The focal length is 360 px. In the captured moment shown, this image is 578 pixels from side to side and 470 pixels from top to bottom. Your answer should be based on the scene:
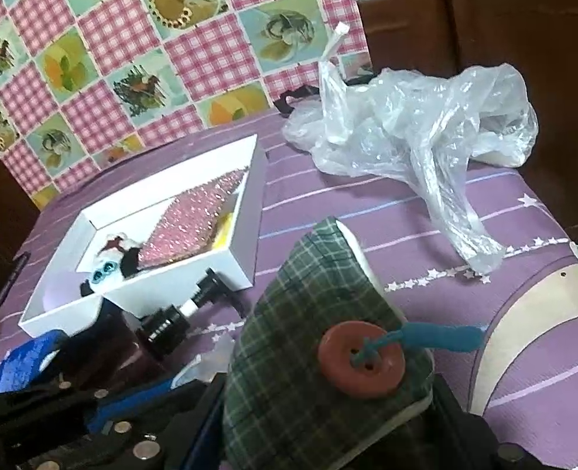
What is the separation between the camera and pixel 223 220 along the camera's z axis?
29.6 centimetres

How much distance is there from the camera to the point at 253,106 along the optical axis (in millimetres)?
585

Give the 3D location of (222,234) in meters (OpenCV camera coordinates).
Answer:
(-0.052, -0.001, 0.279)

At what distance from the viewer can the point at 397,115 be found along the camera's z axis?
0.768ft

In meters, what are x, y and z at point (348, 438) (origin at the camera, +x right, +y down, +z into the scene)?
(0.014, 0.051, 0.079)

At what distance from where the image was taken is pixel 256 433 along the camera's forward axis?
0.09 m

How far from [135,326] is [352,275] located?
0.15 meters

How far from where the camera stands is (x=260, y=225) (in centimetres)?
31.2

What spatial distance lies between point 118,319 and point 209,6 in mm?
476

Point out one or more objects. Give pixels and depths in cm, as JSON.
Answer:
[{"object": "green plaid fabric pouch", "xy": [307, 366], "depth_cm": 9.6}, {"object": "red button", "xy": [359, 352], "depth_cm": 9.0}]

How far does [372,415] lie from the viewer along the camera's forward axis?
81mm

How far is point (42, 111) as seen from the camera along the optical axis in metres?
0.56

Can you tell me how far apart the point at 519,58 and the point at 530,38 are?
0.05 metres

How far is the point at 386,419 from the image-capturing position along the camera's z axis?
0.08 meters

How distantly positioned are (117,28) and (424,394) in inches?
24.91

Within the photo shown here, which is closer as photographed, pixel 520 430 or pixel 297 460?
pixel 297 460

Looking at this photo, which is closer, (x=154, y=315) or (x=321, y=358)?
(x=321, y=358)

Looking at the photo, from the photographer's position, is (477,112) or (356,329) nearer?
(356,329)
